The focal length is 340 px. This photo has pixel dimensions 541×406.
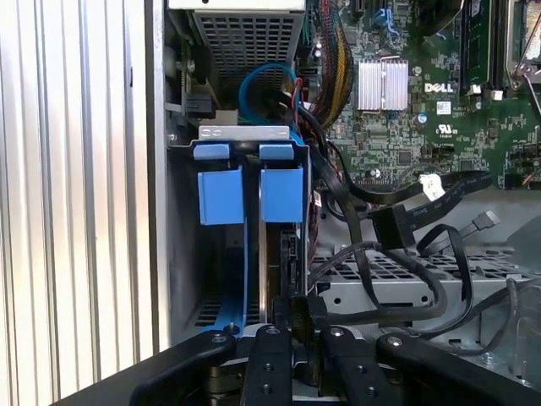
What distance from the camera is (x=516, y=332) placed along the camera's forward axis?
0.622 ft

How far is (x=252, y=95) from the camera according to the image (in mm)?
242

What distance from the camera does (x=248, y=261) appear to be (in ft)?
0.643

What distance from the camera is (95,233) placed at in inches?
12.63

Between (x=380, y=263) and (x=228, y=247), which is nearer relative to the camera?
(x=380, y=263)

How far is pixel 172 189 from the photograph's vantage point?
166 millimetres

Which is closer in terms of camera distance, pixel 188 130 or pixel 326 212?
pixel 188 130

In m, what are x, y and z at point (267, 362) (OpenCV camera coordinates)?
(-0.001, 0.045, 0.096)

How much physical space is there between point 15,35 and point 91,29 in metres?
0.067

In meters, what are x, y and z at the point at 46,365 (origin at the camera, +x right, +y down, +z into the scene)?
(-0.222, 0.156, 0.325)

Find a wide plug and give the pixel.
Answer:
(394, 227)

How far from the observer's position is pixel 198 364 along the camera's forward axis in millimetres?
103

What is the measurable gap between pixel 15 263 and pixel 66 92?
17.0cm

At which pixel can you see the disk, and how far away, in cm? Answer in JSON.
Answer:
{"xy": [284, 253], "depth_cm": 17.1}

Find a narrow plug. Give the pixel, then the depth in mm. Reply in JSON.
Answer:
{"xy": [486, 222], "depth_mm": 298}

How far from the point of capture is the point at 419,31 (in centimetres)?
28.9

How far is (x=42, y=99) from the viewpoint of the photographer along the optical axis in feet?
1.012

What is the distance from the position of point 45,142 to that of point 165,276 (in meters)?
0.243

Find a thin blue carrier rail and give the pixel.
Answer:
[241, 292]

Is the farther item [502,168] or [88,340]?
[88,340]

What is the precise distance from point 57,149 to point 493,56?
397mm
